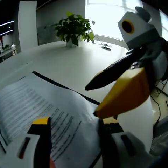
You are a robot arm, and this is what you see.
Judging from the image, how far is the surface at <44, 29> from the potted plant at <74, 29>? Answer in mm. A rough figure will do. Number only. 2870
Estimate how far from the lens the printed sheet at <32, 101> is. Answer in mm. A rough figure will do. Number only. 132
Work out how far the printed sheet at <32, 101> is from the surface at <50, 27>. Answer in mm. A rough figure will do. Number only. 3112
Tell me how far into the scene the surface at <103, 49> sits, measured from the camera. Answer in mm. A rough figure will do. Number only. 665
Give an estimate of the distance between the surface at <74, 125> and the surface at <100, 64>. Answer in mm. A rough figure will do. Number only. 292
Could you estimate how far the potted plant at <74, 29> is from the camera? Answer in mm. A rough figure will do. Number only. 481
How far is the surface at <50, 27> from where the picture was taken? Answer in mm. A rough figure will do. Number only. 2000
